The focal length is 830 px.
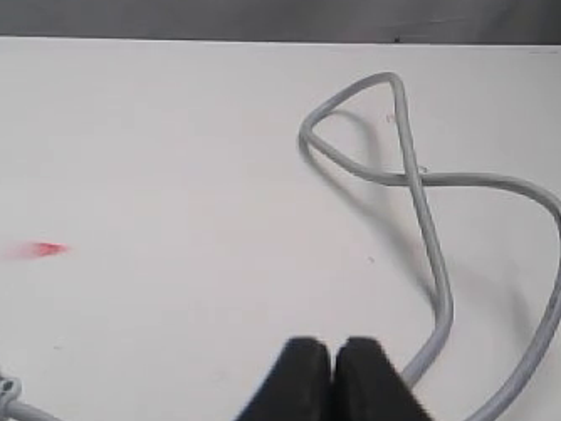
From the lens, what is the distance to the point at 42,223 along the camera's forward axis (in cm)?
46.8

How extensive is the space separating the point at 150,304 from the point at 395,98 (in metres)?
0.22

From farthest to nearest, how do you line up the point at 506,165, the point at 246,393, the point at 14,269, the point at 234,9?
1. the point at 234,9
2. the point at 506,165
3. the point at 14,269
4. the point at 246,393

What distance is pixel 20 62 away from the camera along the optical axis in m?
0.64

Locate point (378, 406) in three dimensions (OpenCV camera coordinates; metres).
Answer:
(0.011, 0.022, 0.093)

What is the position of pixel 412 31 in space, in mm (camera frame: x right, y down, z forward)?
(153, -208, 952)

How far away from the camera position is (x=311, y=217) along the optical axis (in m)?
0.47

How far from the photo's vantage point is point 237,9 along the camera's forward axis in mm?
948

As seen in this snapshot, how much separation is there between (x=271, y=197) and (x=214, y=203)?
0.110 ft

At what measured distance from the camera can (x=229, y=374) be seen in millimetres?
370

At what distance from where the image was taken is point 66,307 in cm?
41.0

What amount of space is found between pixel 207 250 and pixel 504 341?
161mm

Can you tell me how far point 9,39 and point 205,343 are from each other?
0.39 meters

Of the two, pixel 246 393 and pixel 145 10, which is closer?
pixel 246 393

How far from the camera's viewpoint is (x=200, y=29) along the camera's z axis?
96.1cm

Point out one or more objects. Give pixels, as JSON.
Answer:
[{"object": "grey cord", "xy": [432, 262]}]

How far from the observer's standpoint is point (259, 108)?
1.885 ft

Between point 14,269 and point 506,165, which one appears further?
point 506,165
